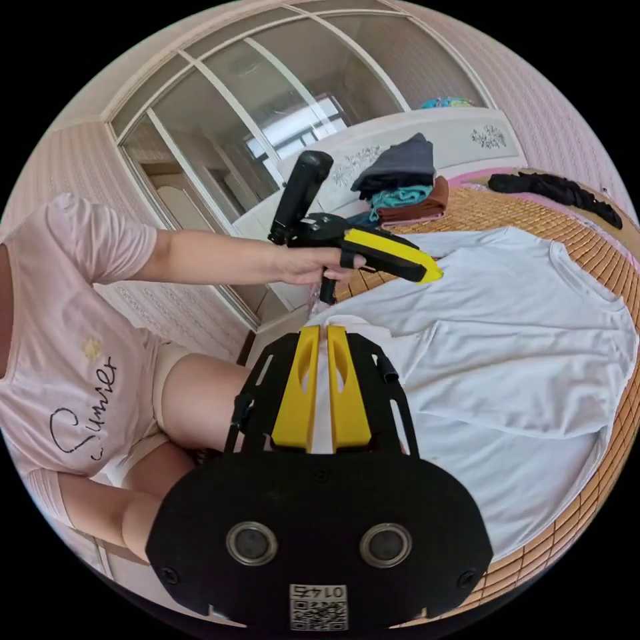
- How much more distant than pixel (291,377) is pixel (267,215)? A rough figure will do.
- 93 cm
- Pixel (247,356) or pixel (318,203): which one is farther away from the camera?
- Pixel (247,356)
- Check whether the distance from the camera to pixel (353,297) exceeds 15 cm. (Y/N)
- Y
- Give me the range from the camera to pixel (365,296). A rough figure will do.
- 34 cm
- If I'm looking through this camera, how far away is pixel (453,430)? A rough figure will do.
- 13 cm
- In three-dimensional space, how far apart are pixel (353,297) and pixel (247,356)? A rough figure will do.
- 127 cm
